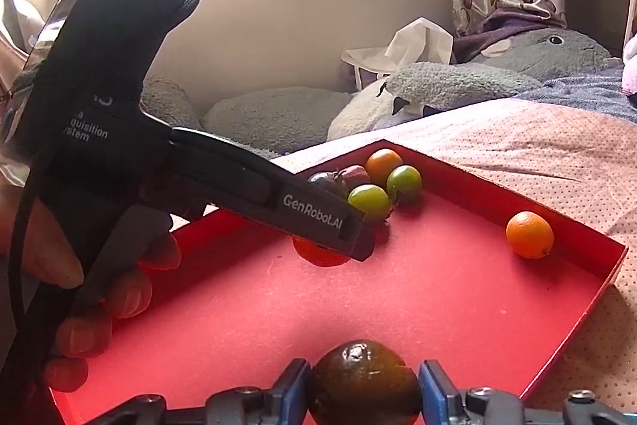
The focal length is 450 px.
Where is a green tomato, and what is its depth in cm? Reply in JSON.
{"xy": [370, 198], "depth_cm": 33.4}
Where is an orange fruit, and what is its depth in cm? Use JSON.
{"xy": [531, 237], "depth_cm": 29.7}
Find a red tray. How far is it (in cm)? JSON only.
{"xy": [447, 293], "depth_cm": 28.9}
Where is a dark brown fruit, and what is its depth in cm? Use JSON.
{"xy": [364, 394], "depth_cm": 12.1}
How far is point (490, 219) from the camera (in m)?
0.35
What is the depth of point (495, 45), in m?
1.19
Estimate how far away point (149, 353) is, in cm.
25.2
